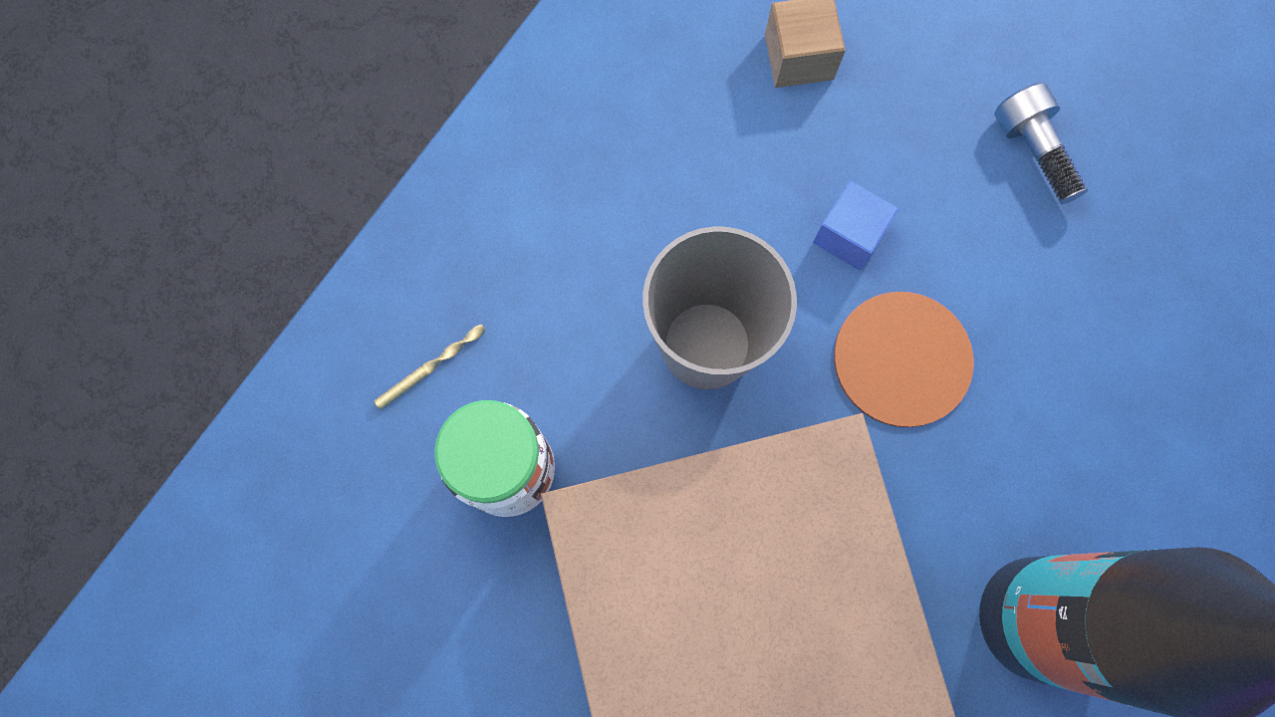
In this image, the depth of the cube located at (x=804, y=42) is roughly 655 millimeters.
The estimated distance from the coaster located at (x=903, y=359) to the cup located at (x=718, y=305) is 127 millimeters.
The coaster located at (x=903, y=359) has a depth from the camera of 646 millimeters.
Pixel (x=1147, y=24) is at a depth of 704 millimeters.
In the real scene, pixel (x=1147, y=24) and the cube located at (x=804, y=42) are separated by 261 millimeters, point to point.
